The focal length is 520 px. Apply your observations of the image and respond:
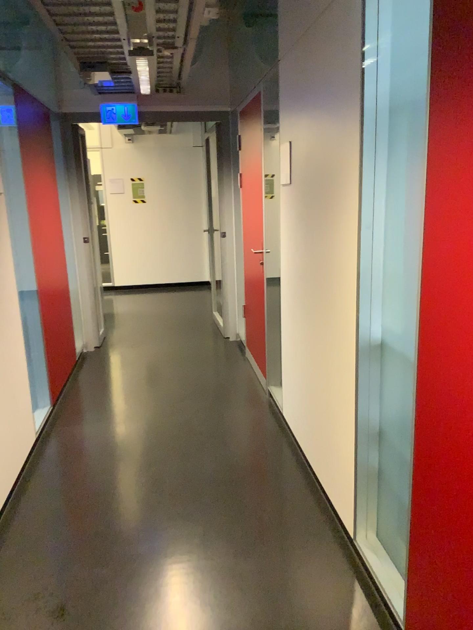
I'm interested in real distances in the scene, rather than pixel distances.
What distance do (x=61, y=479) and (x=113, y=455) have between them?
1.09 feet

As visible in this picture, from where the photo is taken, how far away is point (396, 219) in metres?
1.86

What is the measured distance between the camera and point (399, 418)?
196 centimetres

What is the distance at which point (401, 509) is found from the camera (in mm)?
2045

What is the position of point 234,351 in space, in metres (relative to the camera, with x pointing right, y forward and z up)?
(-0.01, 4.88, -0.41)

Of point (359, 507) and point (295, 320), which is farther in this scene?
point (295, 320)

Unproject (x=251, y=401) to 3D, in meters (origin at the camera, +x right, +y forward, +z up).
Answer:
(0.11, 3.73, -0.66)

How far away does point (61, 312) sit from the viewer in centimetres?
389

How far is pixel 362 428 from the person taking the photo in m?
2.00

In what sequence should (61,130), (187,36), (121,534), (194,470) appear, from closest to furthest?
1. (121,534)
2. (194,470)
3. (187,36)
4. (61,130)

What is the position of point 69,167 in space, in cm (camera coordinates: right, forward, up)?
(-138, 436, 117)

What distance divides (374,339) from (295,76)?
1.35m

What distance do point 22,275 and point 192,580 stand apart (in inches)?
71.0

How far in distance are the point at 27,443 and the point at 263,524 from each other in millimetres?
1243

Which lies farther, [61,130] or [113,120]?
[113,120]

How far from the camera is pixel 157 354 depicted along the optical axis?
483 cm

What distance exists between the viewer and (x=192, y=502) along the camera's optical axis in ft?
8.28

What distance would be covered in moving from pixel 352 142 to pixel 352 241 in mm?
342

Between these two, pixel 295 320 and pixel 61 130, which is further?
pixel 61 130

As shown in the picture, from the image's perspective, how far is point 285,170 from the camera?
311 cm

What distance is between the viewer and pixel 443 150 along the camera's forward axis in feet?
4.12

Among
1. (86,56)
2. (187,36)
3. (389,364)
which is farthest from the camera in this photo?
(86,56)

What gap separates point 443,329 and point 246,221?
10.7 ft
